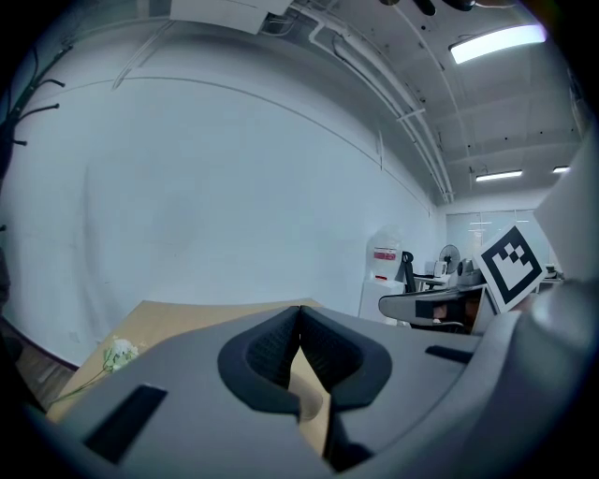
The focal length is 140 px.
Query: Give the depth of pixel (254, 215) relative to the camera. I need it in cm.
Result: 83.1 cm
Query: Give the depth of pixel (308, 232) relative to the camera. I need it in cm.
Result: 102.4 cm
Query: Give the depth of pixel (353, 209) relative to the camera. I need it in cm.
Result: 128.6 cm
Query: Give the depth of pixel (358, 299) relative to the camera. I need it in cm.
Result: 132.9 cm
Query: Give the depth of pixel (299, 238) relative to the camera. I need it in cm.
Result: 98.5 cm
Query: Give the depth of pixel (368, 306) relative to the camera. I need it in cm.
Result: 127.6 cm
